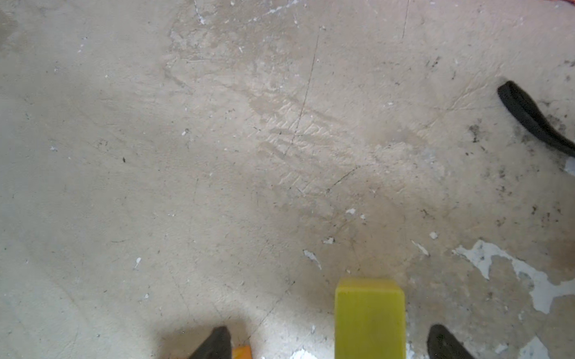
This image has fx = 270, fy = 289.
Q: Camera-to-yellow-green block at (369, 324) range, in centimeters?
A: 11.3
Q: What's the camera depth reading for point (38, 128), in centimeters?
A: 21.4
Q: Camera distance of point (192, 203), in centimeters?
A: 17.6
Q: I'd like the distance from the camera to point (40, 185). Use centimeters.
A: 20.5
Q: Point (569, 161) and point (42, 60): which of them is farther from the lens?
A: point (42, 60)
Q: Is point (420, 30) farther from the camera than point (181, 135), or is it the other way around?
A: point (181, 135)
